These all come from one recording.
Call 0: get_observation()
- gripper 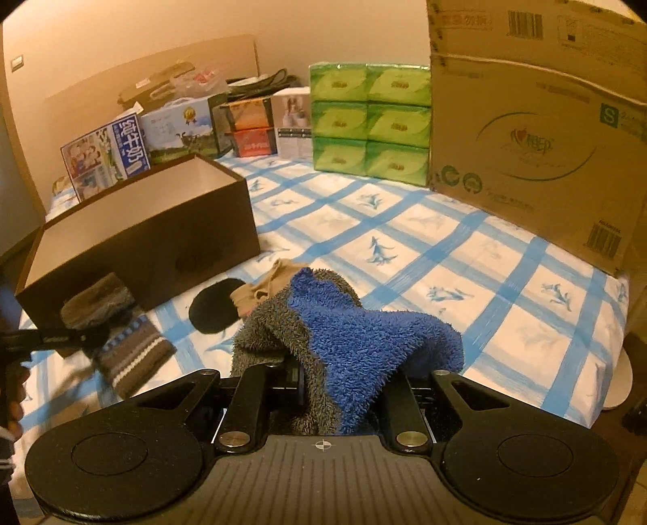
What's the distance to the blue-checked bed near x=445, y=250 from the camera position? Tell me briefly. 40.1 cm.
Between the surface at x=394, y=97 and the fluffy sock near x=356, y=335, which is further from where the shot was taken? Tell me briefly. Probably the surface at x=394, y=97.
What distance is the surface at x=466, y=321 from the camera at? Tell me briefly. Its depth is about 30.3 cm.
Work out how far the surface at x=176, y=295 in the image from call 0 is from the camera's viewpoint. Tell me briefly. That's 37.4 cm.
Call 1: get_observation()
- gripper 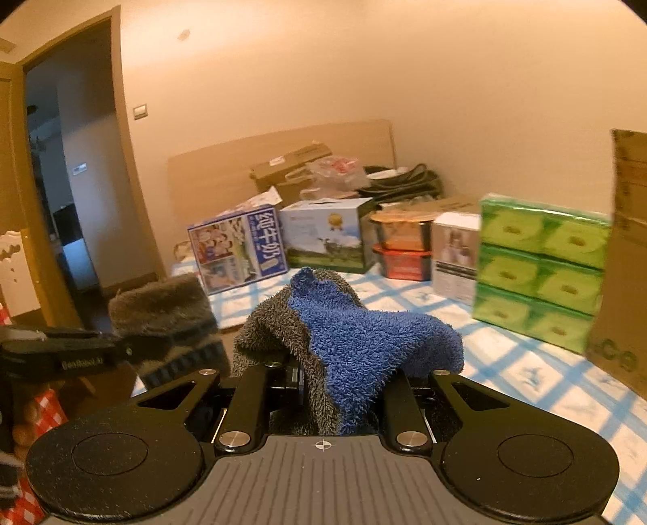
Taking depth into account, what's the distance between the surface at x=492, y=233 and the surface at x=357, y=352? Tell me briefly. Around 53.0 cm, point to point.
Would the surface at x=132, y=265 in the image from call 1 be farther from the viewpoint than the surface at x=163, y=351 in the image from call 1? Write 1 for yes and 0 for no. 1
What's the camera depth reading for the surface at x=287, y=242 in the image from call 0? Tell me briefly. Estimated at 44.7 cm.
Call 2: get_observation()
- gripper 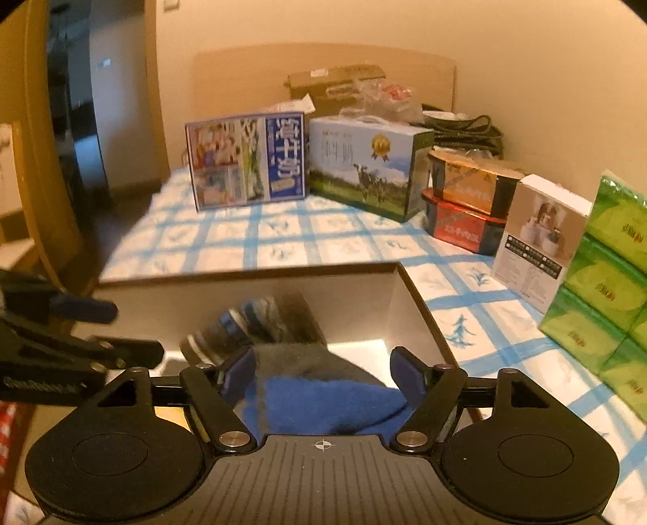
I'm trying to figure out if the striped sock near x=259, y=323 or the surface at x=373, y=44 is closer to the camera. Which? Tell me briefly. That's the striped sock near x=259, y=323.
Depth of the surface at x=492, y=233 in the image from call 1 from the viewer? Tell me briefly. 50.4 cm or so.
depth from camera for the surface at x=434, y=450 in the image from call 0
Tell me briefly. I'd estimate 5.4 cm.
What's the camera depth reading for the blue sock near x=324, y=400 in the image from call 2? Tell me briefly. 23.7 cm.
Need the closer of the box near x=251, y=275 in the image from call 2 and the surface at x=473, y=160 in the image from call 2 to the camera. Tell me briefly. The box near x=251, y=275 in the image from call 2, it seems.
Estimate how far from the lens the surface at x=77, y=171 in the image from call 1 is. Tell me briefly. It's 206.5 cm away.
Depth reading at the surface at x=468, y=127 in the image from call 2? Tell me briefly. About 109.0 cm from the camera.
